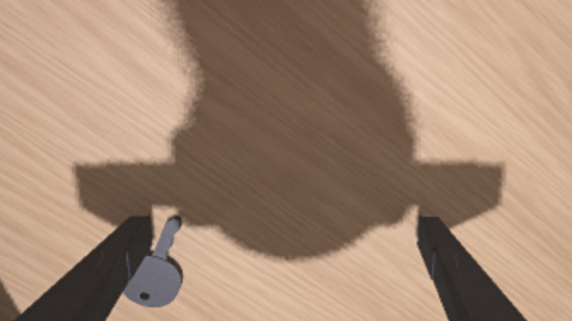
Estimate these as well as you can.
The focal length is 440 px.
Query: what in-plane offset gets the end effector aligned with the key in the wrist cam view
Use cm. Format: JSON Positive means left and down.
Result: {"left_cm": 5.3, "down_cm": 1.9}
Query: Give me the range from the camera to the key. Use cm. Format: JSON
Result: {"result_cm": 18.1}
